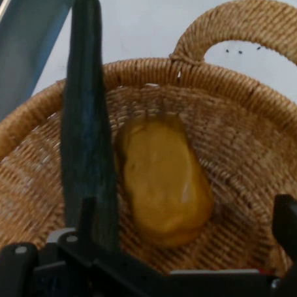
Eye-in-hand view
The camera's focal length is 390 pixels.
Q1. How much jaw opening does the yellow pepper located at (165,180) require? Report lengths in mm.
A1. 53

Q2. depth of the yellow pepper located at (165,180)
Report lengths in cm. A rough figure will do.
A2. 25

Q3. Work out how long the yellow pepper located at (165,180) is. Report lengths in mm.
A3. 92

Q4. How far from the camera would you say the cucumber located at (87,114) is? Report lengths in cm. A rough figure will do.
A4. 24

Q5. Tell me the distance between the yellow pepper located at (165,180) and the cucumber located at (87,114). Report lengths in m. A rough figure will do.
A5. 0.07

